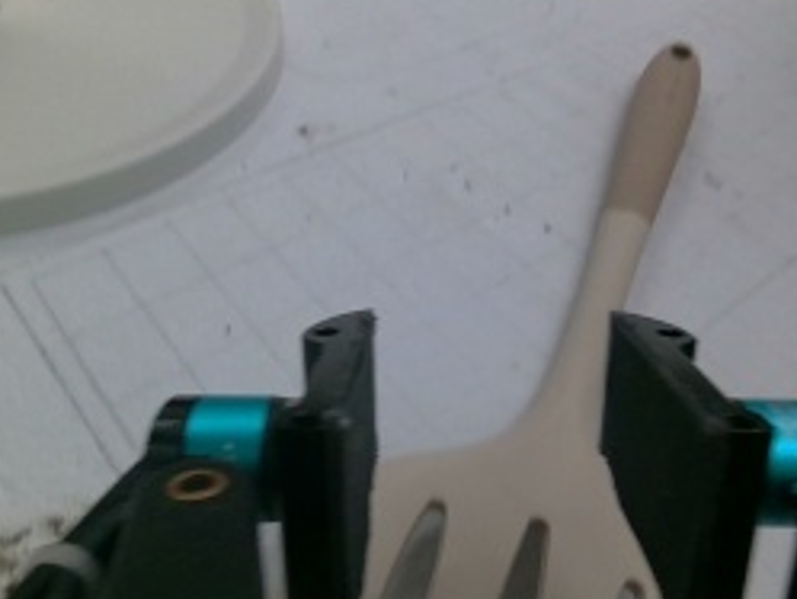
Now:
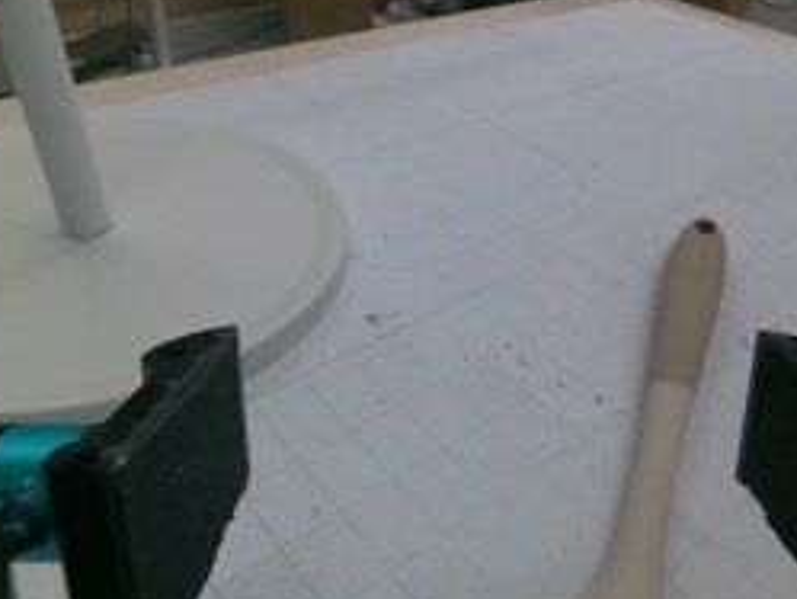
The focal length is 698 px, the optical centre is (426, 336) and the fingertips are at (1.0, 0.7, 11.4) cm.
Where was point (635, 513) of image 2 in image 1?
[576, 344]
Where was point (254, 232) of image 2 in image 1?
[171, 26]
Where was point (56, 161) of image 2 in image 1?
out of view
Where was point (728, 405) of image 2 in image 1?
[686, 242]
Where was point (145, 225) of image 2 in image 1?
[40, 8]
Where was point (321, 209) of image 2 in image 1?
[251, 6]
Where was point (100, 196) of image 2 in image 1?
out of view
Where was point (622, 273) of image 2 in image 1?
[586, 99]
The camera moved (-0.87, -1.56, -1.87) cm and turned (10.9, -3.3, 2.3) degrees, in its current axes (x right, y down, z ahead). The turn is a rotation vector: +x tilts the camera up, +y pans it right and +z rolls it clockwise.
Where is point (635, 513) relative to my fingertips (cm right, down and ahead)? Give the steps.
Same point in image 1: (576, 344)
Lens distortion: small
Without the rotation = (576, 344) rotated by (-10.9, 3.3, -2.3) degrees = (625, 473)
Disparity in y = 473 - 513 = -40 px
Pixels from centre = 473 - 336 = 137 px
Depth = (focal length * move down - pixels from centre * move ahead) / disparity = (698 * (-1.56) - 137 * (-1.87)) / (-40) = (-1088.88 - (-256.19)) / (-40) = -832.69 / (-40) = 20.8 cm
Right of the camera = (x - centre x) * depth / focal length = (635 - 426) * 20.8 / 698 = 6.2 cm
Down from the camera = (y - centre y) * depth / focal length = (513 - 336) * 20.8 / 698 = 5.3 cm
Offset = (right, down, depth) - fingertips = (6.2, 5.3, 20.8) - (1.0, 0.7, 11.4) = (5.2, 4.6, 9.4) cm
Between the fingers? no
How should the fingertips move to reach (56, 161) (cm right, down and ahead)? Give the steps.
Same point in image 1: out of view, so can't triangulate
Estimated depth ~ 25.6 cm
Right of the camera ~ -13.7 cm
Down from the camera ~ -6.5 cm
Offset = (right, down, depth) - fingertips = (-13.7, -6.5, 25.6) - (1.0, 0.7, 11.4) = (-14.7, -7.2, 14.2) cm
Between the fingers? no
